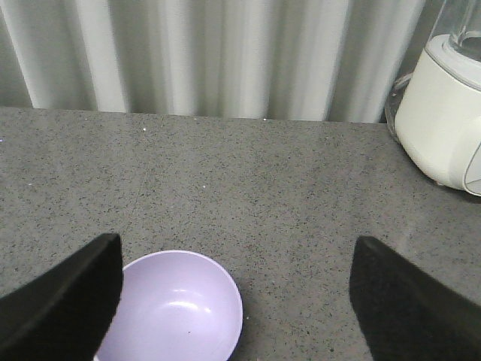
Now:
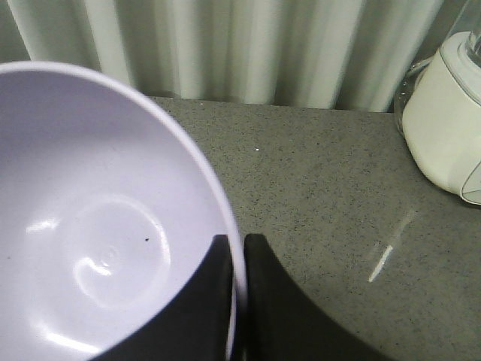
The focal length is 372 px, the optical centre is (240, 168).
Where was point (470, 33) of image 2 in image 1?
[453, 30]
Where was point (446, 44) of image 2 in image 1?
[430, 43]
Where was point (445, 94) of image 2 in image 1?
[435, 86]
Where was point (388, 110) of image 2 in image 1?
[380, 121]
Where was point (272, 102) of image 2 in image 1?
[265, 117]
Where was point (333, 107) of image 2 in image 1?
[325, 120]
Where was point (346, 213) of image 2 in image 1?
[349, 211]
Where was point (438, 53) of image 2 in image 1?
[424, 52]
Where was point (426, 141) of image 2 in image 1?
[422, 136]
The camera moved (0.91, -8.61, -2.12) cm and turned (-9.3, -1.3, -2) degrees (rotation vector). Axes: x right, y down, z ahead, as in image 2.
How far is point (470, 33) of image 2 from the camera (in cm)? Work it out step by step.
Match in image 1: (453, 30)
Lens distortion: small
With the camera's turn undone = (453, 30) rotated by (9.3, 1.3, 2) degrees = (488, -38)
Shift in y = -38 - 33 = -71 px
Pixels from centre = -38 - 168 = -206 px
Depth = (focal length * move down - pixels from centre * move ahead) / shift = (372 * (-8.61) - (-206) * (-2.12)) / (-71) = (-3202.92 - 436.72) / (-71) = -3639.64 / (-71) = 51.3 cm
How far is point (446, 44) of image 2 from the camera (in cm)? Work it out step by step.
Match in image 1: (430, 43)
Lens distortion: small
With the camera's turn undone = (430, 43) rotated by (9.3, 1.3, 2) degrees = (461, -23)
Shift in y = -23 - 44 = -67 px
Pixels from centre = -23 - 168 = -191 px
Depth = (focal length * move down - pixels from centre * move ahead) / shift = (372 * (-8.61) - (-191) * (-2.12)) / (-67) = (-3202.92 - 404.92) / (-67) = -3607.84 / (-67) = 53.8 cm
